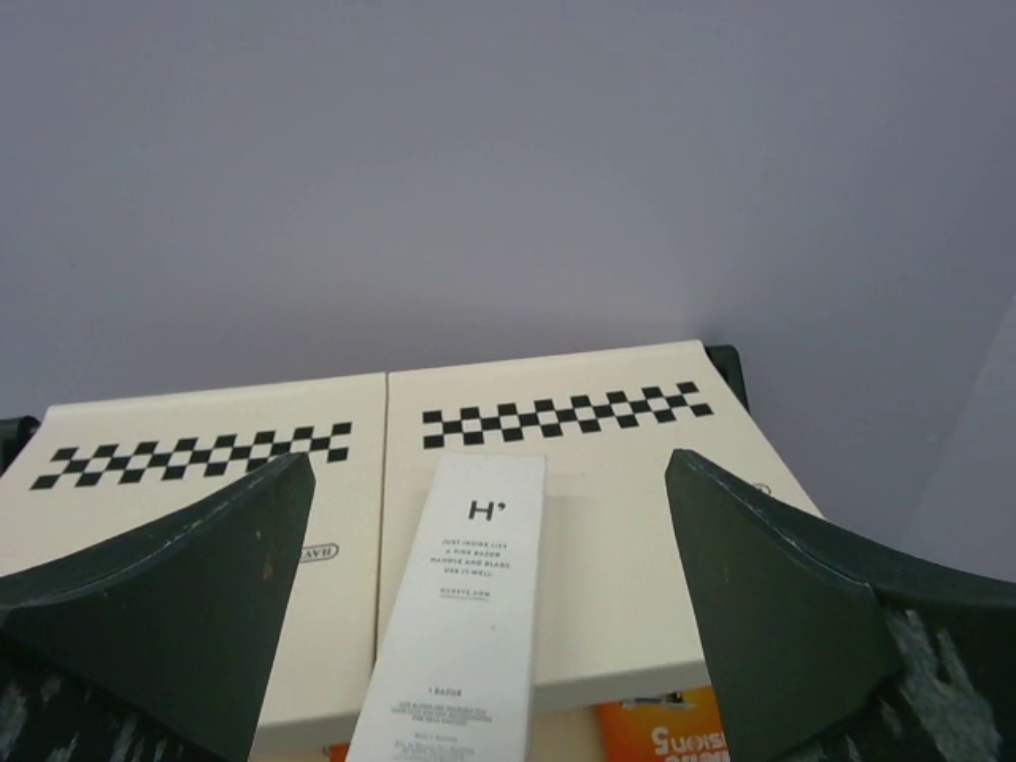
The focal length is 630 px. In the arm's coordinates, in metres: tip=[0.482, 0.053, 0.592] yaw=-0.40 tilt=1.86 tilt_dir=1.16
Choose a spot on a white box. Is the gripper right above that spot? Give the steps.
White box: pixel (450, 689)
Spot straight below the gripper: (504, 712)
Error right in the picture ≈ -0.019 m
Error up in the picture ≈ 0.008 m
Picture right, in the arm's axes = (cos(yaw), sin(yaw)) = (cos(-0.40), sin(-0.40)) = (0.921, -0.389)
Picture up, in the arm's axes = (-sin(yaw), cos(yaw)) = (0.389, 0.921)
Move = error right × picture right + error up × picture up = -0.019 × (0.921, -0.389) + 0.008 × (0.389, 0.921) = (-0.014, 0.015) m
New position = tip + move = (0.482, 0.053) + (-0.014, 0.015) = (0.468, 0.068) m
Distance to move = √((-0.014)² + 0.015²) = 0.021 m
Lined up (within 0.02 m)? 0.021 ≥ 0.02, so no
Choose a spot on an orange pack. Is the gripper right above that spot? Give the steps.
Orange pack: pixel (675, 726)
Spot straight below the gripper: (504, 712)
Error right in the picture ≈ 0.106 m
Error up in the picture ≈ 0.107 m (measured parallel to the ground, though from here the point appears below the landing spot)
Picture right, in the arm's axes = (cos(yaw), sin(yaw)) = (cos(-0.40), sin(-0.40)) = (0.921, -0.389)
Picture up, in the arm's axes = (-sin(yaw), cos(yaw)) = (0.389, 0.921)
Move = error right × picture right + error up × picture up = 0.106 × (0.921, -0.389) + 0.107 × (0.389, 0.921) = (0.139, 0.057) m
New position = tip + move = (0.482, 0.053) + (0.139, 0.057) = (0.621, 0.110) m
Distance to move = √(0.139² + 0.057²) = 0.150 m
Lined up (within 0.02 m)? 0.150 ≥ 0.02, so no
